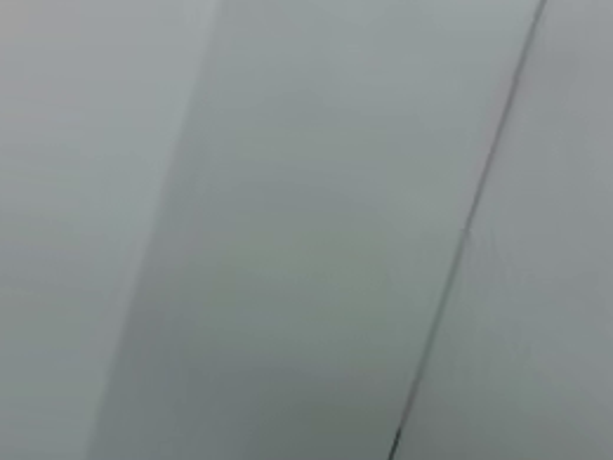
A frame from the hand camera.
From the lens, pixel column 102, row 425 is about 88 centimetres away.
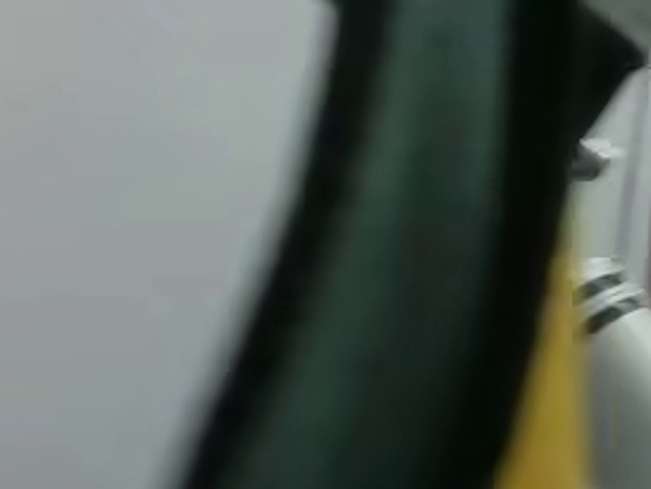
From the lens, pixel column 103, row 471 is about 84 centimetres away.
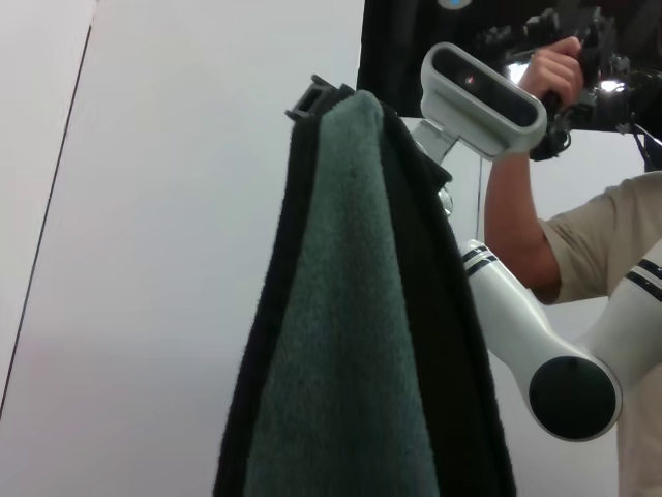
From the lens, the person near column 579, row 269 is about 78 centimetres away.
